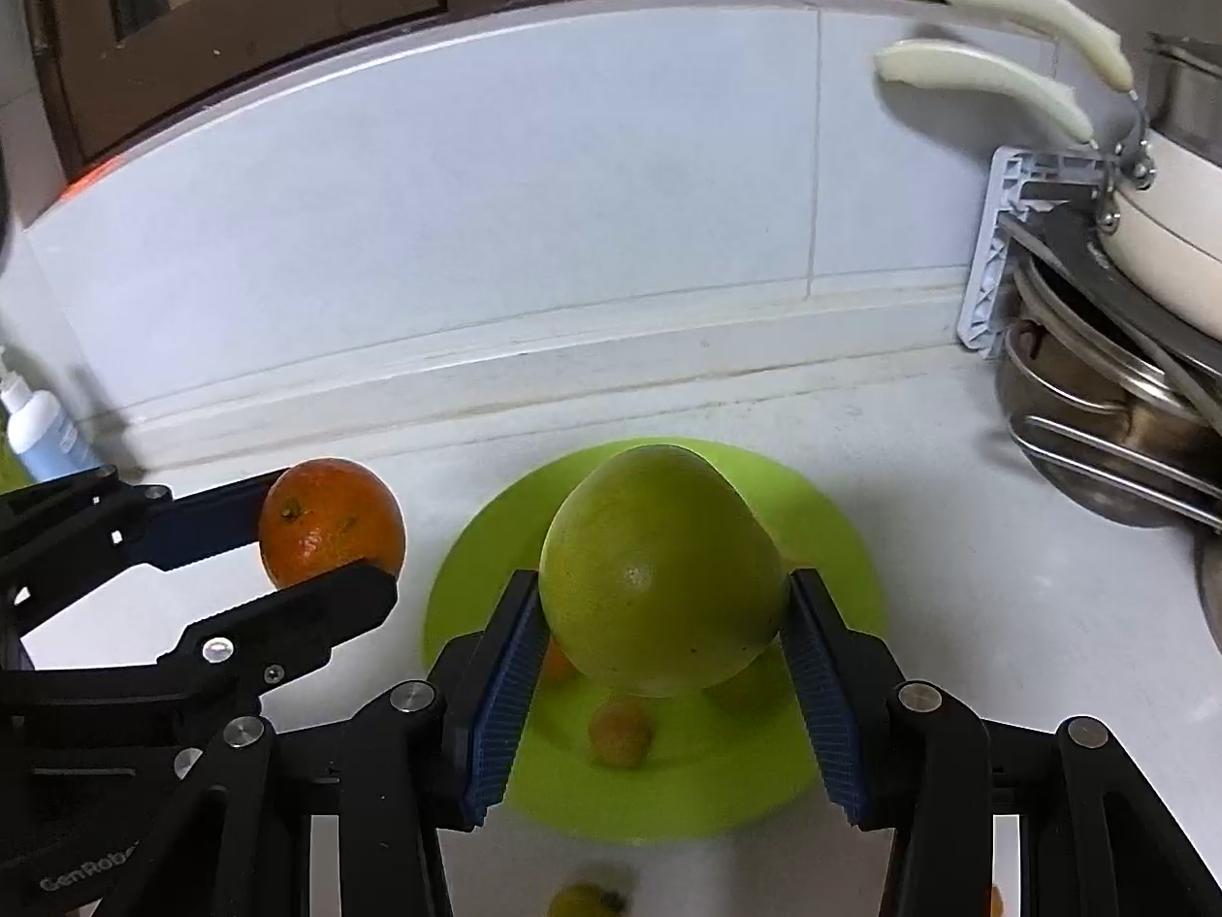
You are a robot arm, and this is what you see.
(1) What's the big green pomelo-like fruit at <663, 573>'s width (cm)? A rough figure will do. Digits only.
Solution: 4
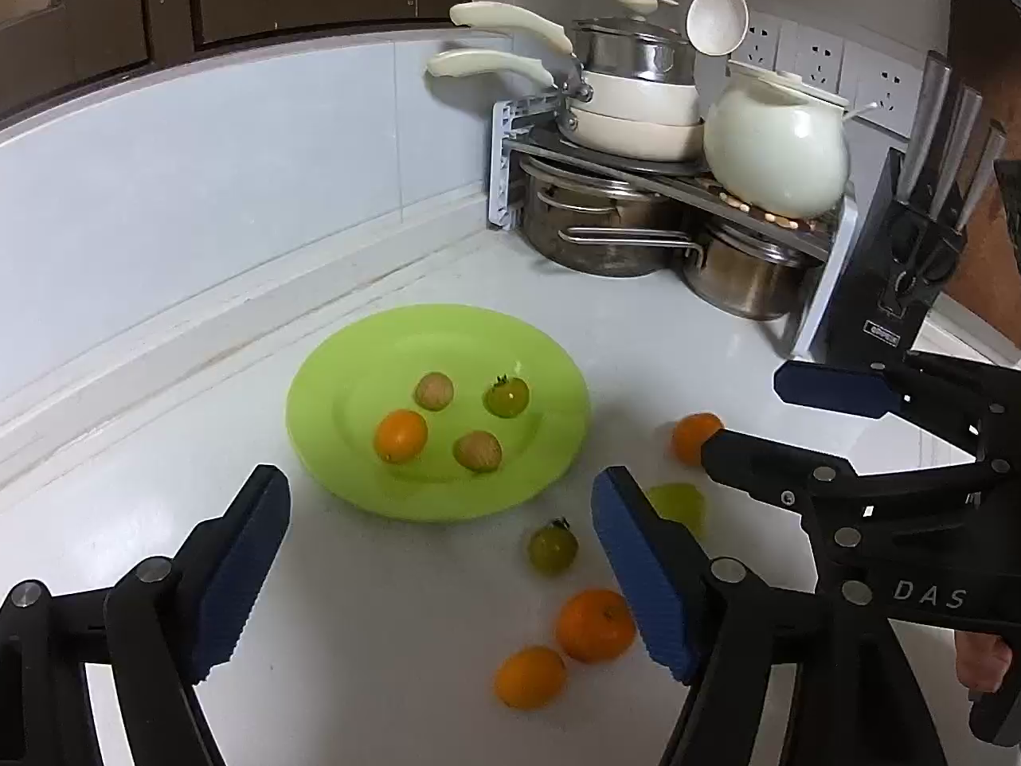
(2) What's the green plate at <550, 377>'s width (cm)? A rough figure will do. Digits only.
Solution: 22
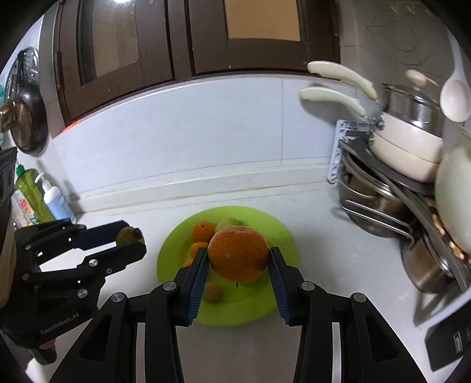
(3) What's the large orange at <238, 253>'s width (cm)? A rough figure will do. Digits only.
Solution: 4
